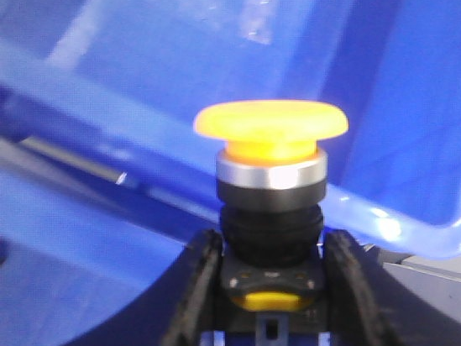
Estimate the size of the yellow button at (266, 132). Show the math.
Actual size ≈ 4.2 cm
Edges: (197, 132), (343, 132)
Size in the image = 343 − 197 = 146 px
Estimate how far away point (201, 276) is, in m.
0.100
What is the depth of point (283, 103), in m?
0.123
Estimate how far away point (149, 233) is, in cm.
17.9
